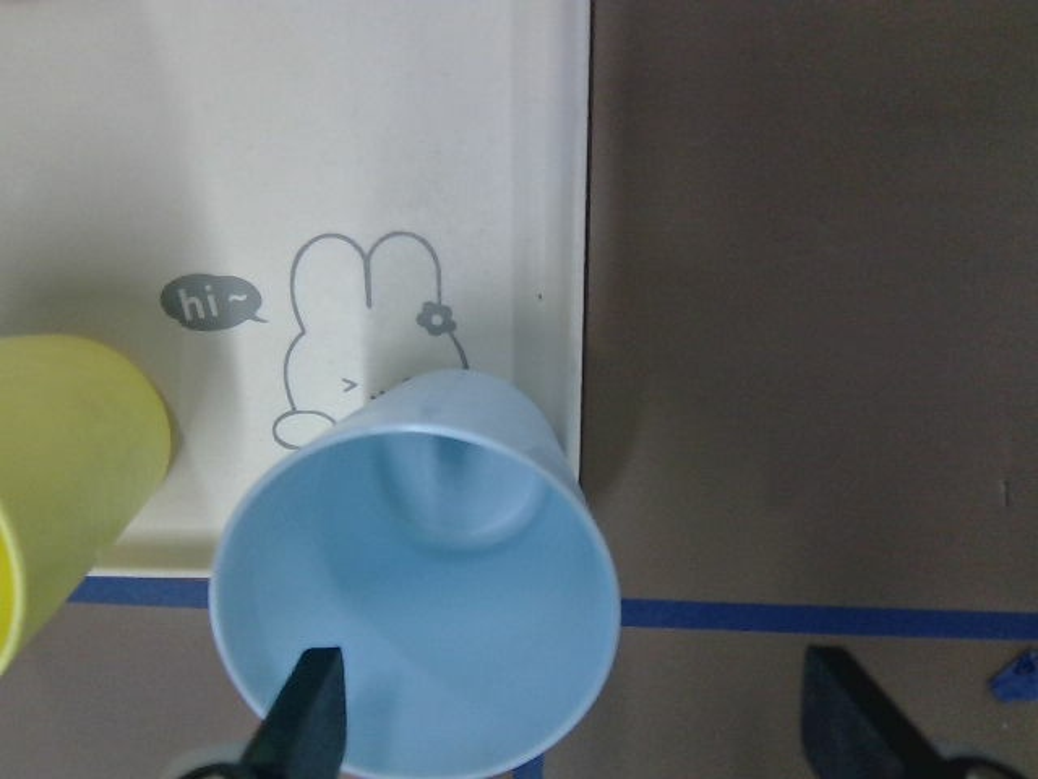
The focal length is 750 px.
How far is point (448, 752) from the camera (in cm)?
15.4
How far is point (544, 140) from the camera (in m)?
0.195
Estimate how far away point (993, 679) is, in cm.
23.9
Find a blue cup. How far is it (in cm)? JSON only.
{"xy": [427, 542], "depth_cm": 21.6}
